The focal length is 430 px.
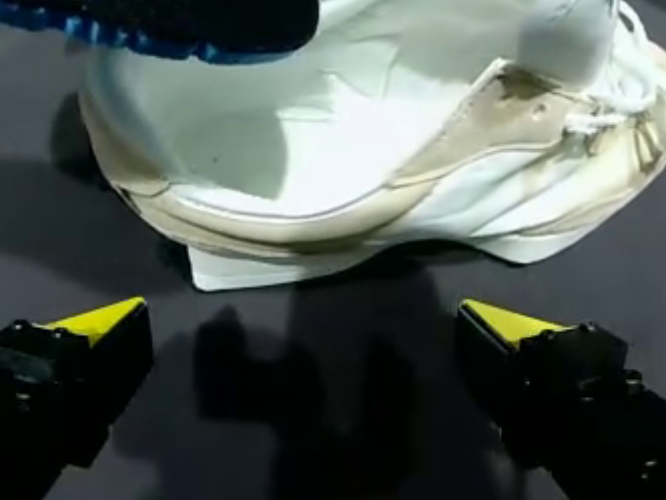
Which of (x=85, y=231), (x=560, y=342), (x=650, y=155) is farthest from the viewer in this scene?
(x=85, y=231)

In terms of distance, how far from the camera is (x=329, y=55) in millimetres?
145

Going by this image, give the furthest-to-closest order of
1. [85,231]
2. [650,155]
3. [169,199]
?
[85,231] > [650,155] > [169,199]

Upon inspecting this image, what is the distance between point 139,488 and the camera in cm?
17.4

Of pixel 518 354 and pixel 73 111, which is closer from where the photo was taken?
pixel 518 354

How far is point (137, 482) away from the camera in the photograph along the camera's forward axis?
0.572 ft

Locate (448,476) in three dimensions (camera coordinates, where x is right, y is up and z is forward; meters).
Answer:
(0.054, -0.113, 0.180)

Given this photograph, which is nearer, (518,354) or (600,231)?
(518,354)

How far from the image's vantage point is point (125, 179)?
106mm

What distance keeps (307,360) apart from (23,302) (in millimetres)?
157

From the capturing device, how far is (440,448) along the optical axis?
183mm

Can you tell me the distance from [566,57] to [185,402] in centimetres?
20.0

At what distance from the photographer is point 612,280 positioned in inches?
7.82

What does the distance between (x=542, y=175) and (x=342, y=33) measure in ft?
0.304

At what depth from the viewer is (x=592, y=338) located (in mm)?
76

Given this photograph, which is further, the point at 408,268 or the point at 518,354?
the point at 408,268

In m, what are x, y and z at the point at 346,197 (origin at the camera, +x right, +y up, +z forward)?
(0.004, 0.014, 0.117)

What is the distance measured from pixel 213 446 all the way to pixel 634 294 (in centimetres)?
23.2

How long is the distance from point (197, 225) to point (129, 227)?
0.328ft

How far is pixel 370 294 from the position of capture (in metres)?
0.196

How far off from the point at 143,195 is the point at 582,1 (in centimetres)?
12.0

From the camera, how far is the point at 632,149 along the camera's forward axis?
15.9 centimetres

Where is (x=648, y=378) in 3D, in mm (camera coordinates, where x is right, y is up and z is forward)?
(179, -86, 188)
